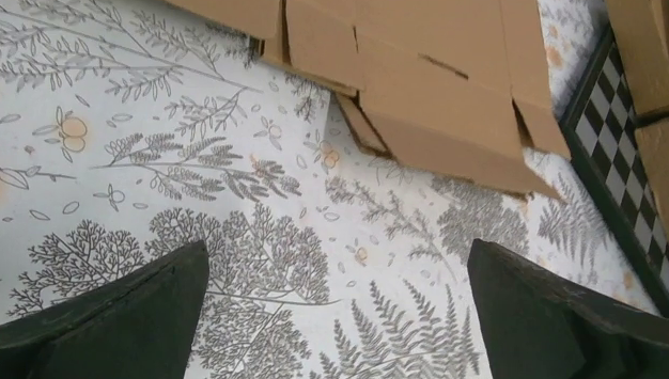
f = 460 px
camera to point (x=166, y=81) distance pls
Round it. 24 centimeters
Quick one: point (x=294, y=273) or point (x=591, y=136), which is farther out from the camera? point (x=591, y=136)
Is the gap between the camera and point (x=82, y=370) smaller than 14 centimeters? yes
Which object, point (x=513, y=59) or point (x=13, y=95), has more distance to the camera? point (x=513, y=59)
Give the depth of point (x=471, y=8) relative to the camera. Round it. 42 centimeters
